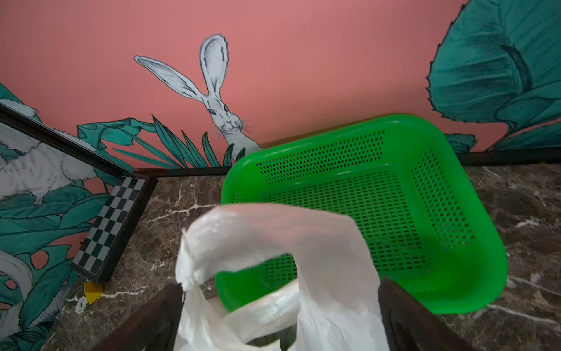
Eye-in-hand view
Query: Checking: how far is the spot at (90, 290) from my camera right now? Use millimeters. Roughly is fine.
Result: 488
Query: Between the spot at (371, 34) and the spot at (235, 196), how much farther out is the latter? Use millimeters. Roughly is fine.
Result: 155
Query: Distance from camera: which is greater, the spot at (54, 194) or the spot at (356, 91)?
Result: spot at (54, 194)
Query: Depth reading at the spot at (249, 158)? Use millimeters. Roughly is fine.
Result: 401
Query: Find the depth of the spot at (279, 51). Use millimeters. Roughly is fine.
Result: 282
